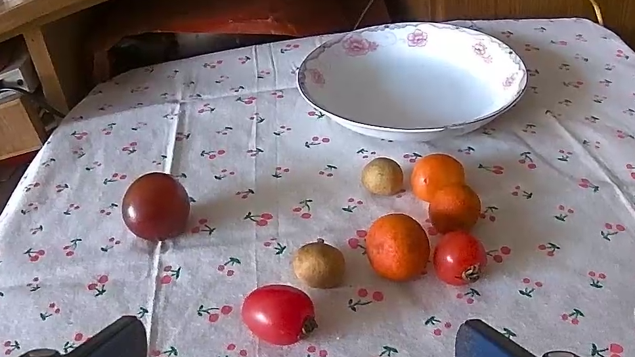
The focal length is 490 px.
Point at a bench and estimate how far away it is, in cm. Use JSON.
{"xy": [595, 174], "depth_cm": 29.1}
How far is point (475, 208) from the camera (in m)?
0.264
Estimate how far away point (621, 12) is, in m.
0.465
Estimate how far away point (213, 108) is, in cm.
42.1
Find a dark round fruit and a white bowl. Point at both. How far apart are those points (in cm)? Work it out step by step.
Dark round fruit: pixel (155, 207), depth ~ 28.1 cm
White bowl: pixel (412, 79), depth ~ 40.2 cm
Gap across the image ~ 21.2 cm
Depth gap = 40.2 - 28.1 = 12.1 cm
Total distance = sqrt(gap across the image**2 + depth gap**2) = sqrt(21.2**2 + 12.1**2) = 24.4 cm
